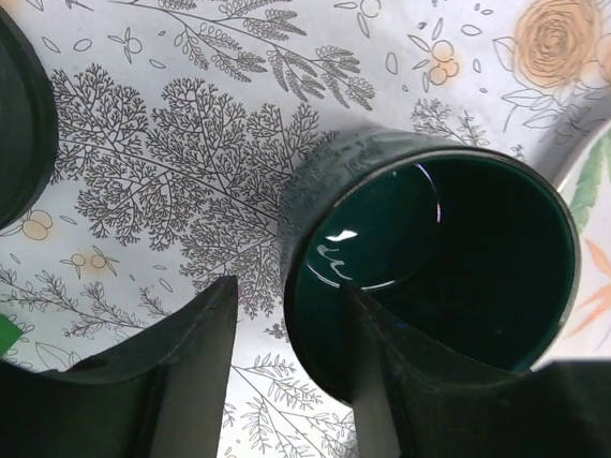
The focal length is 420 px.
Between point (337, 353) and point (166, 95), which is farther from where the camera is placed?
point (166, 95)

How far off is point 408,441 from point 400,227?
0.442 feet

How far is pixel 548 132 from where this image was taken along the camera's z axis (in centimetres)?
20.1

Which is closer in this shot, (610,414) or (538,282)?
(610,414)

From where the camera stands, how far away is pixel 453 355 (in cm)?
8.3

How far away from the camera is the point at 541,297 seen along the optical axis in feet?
0.450

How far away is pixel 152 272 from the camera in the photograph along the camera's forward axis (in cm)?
19.9

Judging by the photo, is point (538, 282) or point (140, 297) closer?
point (538, 282)

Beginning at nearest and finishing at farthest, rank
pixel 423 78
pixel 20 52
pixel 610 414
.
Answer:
1. pixel 610 414
2. pixel 20 52
3. pixel 423 78

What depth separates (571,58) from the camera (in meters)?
0.192

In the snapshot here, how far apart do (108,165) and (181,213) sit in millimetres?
37

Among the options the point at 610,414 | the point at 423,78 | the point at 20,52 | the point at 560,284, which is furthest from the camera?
the point at 423,78

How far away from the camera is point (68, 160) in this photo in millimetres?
178

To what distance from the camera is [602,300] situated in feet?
0.755

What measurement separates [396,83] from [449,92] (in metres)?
0.025

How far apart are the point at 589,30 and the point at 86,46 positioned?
21.4cm

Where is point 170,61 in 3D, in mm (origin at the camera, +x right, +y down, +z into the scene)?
(-55, -68, 171)

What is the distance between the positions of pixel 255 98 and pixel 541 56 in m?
0.128

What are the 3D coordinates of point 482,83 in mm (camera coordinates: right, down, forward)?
(79, -65, 190)

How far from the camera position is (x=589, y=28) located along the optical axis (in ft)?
0.618

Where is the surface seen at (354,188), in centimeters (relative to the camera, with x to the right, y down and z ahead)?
(1.3, -1.0, 11.0)

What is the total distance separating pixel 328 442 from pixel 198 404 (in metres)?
0.175

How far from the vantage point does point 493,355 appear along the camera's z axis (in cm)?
14.7
